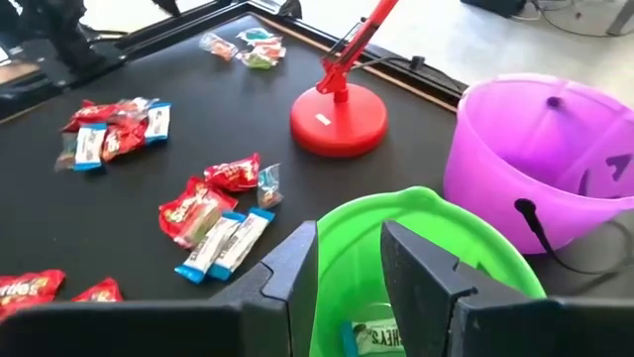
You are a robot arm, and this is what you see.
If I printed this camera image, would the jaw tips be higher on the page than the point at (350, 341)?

yes

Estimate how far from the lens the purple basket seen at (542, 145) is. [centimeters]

approximately 39.3 cm

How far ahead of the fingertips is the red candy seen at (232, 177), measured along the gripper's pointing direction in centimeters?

approximately 29.6 cm

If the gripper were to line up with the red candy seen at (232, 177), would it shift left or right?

left

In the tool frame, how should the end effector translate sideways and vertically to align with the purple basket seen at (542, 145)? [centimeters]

25.8 cm right / 4.3 cm down

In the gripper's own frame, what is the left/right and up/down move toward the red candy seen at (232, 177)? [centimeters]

13.0 cm left / 8.8 cm down

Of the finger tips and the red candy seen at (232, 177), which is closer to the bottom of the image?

the finger tips

